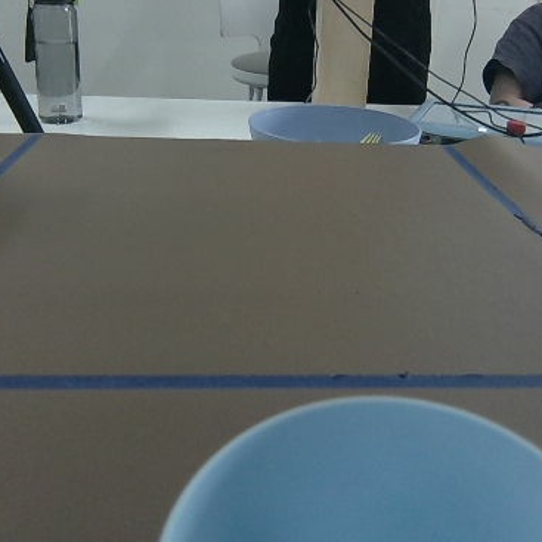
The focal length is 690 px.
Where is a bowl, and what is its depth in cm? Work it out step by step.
Position in the image: (300, 121)
Edges: (250, 120), (420, 128)
Span in pixels = √((420 - 250)² + (128 - 120)²) = 170 px
Actual span ≈ 19.6 cm
Depth = focal length · actual span / span in pixels = 690 · 19.6 / 170 = 79.6 cm
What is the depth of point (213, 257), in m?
0.418
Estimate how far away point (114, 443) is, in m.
0.261
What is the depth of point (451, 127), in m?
1.064
